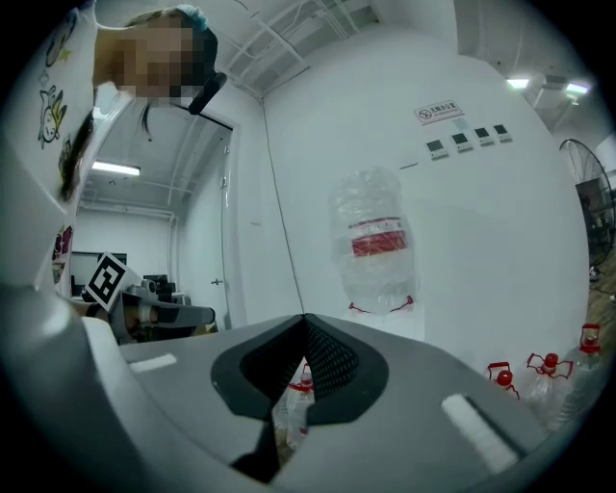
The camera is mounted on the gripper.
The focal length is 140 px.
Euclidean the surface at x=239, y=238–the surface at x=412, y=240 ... 96.0 centimeters
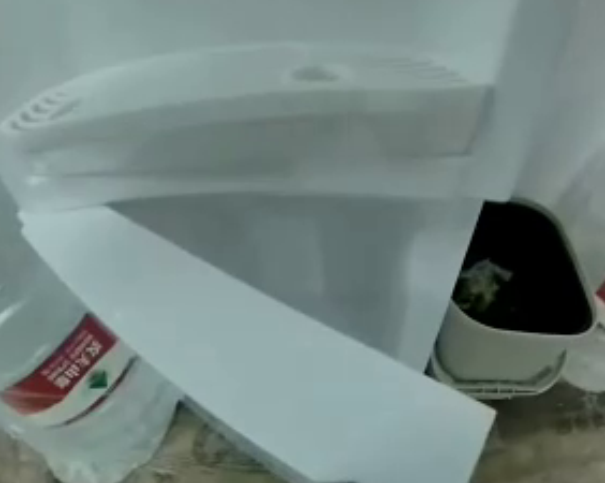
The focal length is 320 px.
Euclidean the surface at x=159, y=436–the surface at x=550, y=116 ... 72.9 centimeters
